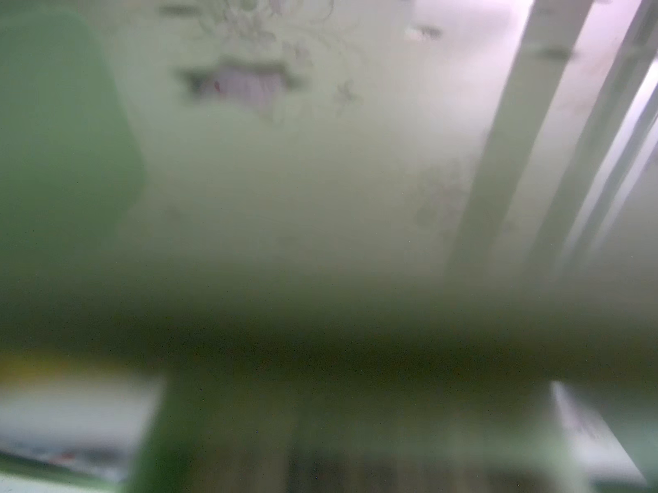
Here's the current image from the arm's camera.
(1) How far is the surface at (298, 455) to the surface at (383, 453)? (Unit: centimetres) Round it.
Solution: 2cm.
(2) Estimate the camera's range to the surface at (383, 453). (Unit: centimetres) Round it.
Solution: 6cm.
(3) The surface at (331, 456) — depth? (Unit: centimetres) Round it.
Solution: 6cm.
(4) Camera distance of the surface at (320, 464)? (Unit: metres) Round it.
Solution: 0.06m.
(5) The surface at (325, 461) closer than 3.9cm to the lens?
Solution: No.
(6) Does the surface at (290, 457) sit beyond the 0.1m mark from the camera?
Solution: No.
